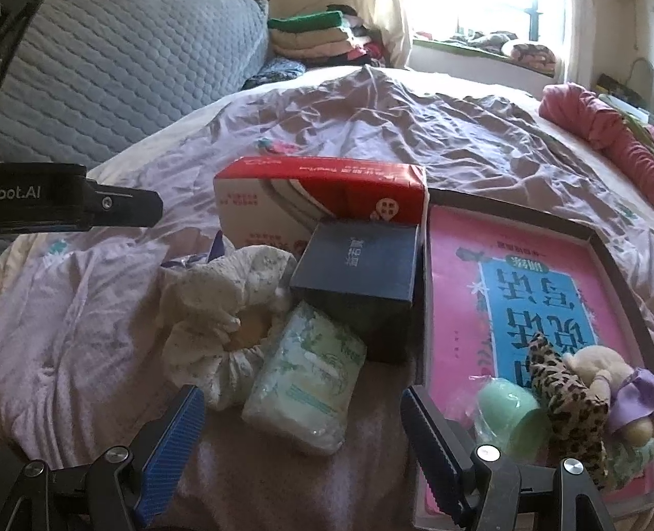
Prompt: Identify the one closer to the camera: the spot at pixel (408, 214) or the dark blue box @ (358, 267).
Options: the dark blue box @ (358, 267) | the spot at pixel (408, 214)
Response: the dark blue box @ (358, 267)

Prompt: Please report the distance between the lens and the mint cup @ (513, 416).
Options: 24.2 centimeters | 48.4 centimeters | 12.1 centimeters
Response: 12.1 centimeters

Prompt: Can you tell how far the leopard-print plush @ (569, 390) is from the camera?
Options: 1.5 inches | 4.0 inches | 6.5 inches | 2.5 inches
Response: 4.0 inches

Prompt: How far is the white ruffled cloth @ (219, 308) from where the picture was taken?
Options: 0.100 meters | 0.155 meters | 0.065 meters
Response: 0.155 meters

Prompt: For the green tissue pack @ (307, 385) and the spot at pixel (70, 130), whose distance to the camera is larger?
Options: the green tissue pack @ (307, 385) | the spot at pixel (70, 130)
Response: the spot at pixel (70, 130)

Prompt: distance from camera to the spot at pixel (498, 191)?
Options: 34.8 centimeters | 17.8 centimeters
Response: 34.8 centimeters

